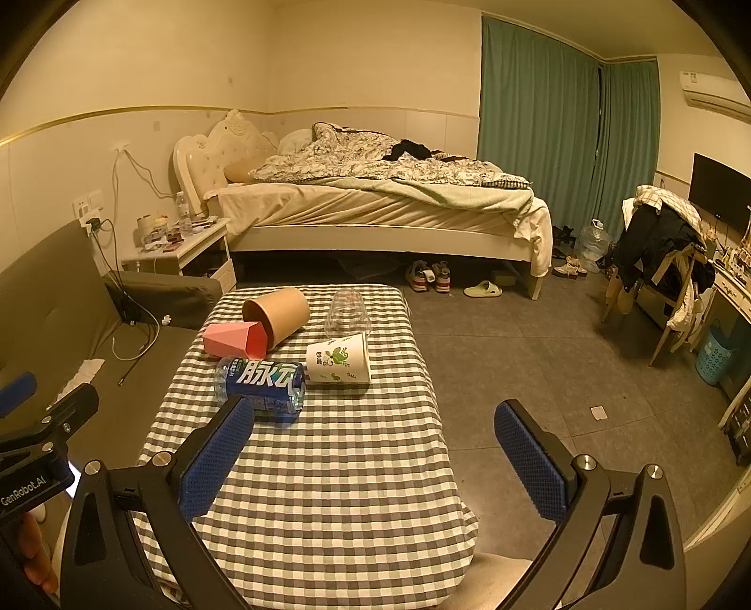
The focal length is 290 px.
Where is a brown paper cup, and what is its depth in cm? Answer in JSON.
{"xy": [282, 312], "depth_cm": 43.5}
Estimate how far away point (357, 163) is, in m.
1.485
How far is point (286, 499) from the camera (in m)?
0.256
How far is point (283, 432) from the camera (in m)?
0.330
